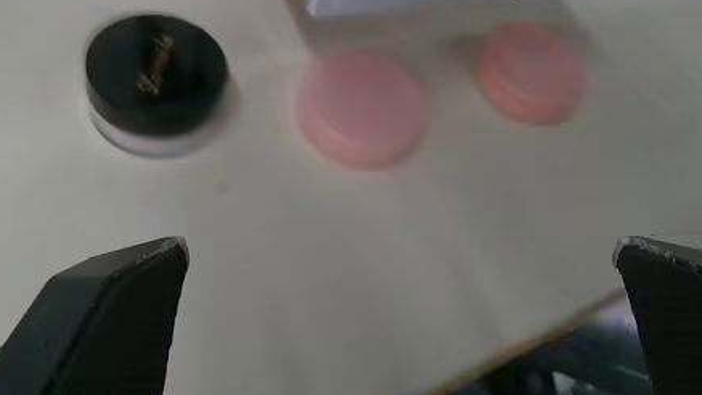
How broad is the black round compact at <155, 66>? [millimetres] Approx. 50 mm.
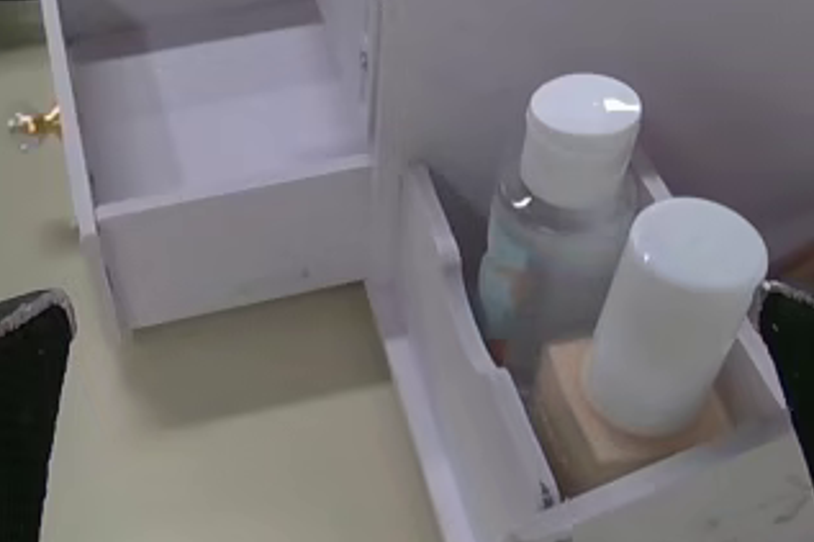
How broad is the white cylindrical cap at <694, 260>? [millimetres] Approx. 23 mm.
